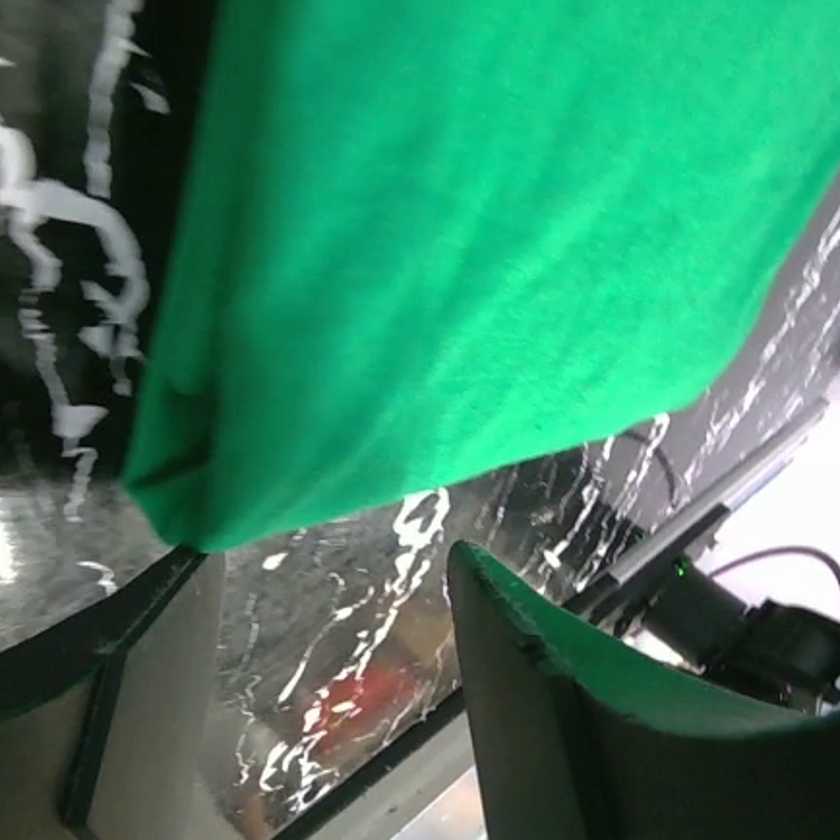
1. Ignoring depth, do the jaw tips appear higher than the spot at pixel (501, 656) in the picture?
Yes.
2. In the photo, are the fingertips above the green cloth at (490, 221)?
No.
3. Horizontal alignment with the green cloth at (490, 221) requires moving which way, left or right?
Right.
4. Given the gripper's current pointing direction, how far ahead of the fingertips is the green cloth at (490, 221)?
About 1.1 inches.
